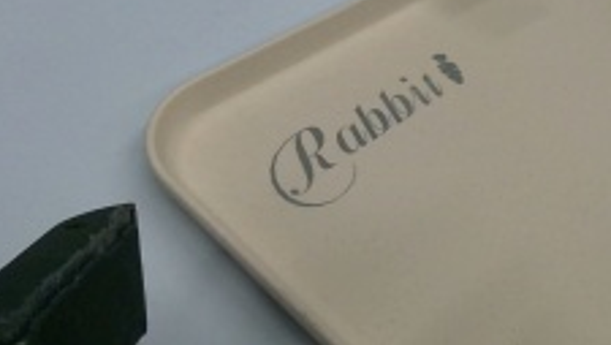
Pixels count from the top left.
Estimate how far the tray at (582, 207) lies from pixel (302, 294) in the physical scene. 102 millimetres.
Estimate how far pixel (71, 167) lies from pixel (332, 340) in the physical scene. 113 millimetres.
Estimate how far pixel (386, 156) lies from pixel (335, 28) in the physical scene. 71 millimetres.
Estimate how far pixel (495, 137) lies from pixel (210, 28) in the physical scene. 133 millimetres.
camera to the tray at (582, 207) distance pls 197 millimetres.
Work out how far pixel (335, 28) is from the camera's viewpoint. 254 millimetres.
